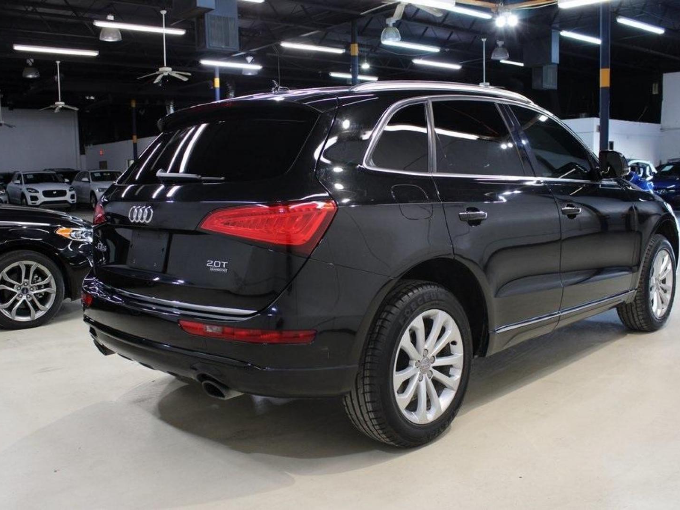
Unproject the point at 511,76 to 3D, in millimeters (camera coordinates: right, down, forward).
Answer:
(8013, -8321, 30093)

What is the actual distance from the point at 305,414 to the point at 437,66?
2490cm

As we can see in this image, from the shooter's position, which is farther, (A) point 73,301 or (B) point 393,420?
(A) point 73,301

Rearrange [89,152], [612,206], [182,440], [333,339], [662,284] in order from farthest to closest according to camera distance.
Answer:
[89,152] > [662,284] > [612,206] > [182,440] > [333,339]

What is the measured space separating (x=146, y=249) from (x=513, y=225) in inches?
67.1

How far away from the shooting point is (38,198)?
19765 millimetres

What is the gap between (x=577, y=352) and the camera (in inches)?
165

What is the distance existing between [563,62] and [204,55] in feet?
58.4

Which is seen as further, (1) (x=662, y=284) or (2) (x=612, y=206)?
(1) (x=662, y=284)

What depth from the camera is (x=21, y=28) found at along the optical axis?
1830 centimetres

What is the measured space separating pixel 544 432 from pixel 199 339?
1630 mm

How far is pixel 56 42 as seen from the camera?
20453 mm

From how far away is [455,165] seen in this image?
9.84 feet

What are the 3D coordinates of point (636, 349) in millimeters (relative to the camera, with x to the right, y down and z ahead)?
(1949, 623, 4242)

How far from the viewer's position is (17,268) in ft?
16.8

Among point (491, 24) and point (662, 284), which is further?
point (491, 24)

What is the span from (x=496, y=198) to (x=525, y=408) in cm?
107

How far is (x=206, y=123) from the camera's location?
2970 mm

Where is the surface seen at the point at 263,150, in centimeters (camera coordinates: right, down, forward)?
(-31, -43, 263)

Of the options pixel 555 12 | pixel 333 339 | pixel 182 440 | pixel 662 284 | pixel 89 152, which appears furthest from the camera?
pixel 89 152

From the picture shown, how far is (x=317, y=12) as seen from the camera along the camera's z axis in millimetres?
17749

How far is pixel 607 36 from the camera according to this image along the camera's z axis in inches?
529

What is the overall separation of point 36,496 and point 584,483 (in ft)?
6.89
